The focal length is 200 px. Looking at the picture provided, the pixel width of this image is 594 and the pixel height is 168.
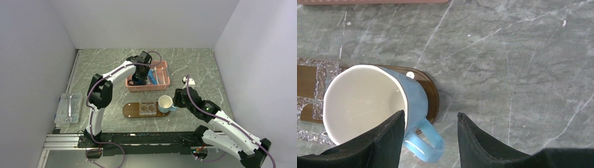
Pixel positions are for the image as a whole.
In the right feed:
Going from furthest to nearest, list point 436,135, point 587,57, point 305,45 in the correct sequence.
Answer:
point 305,45 > point 587,57 > point 436,135

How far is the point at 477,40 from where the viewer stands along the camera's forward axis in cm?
29.4

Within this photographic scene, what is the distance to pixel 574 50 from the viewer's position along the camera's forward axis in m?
0.274

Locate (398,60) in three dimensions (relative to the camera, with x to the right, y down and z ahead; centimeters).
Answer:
(-7.5, -3.6, 31.1)

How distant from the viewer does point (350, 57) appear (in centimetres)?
32.5

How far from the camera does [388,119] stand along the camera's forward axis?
0.406 feet

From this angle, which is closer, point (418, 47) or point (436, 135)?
point (436, 135)

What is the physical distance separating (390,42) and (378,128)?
236 millimetres

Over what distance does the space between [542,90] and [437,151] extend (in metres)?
0.182

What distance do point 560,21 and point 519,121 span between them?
149mm

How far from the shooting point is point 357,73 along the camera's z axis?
0.577 ft

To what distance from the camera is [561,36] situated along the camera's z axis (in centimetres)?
27.7

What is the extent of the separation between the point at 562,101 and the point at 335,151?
0.284 meters

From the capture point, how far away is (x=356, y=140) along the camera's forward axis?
8.8cm

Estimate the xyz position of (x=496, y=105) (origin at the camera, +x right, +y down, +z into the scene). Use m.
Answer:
(0.074, 0.032, 0.286)

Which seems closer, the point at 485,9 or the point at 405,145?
the point at 405,145

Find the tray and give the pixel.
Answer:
(430,92)

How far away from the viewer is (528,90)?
28.0cm
